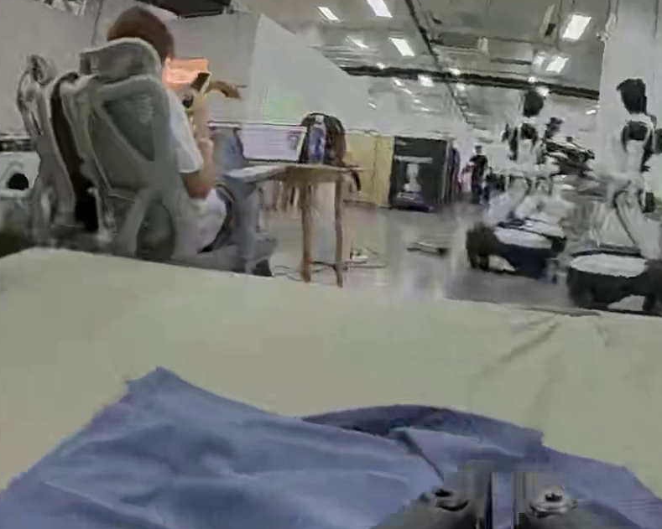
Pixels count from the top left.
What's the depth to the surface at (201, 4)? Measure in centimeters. 652.0
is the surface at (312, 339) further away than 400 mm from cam Yes
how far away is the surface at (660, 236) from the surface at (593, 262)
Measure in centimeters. 53.0
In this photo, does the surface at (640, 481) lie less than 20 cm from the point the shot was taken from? No
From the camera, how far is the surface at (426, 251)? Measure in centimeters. 441.6
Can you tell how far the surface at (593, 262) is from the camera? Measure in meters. 2.663
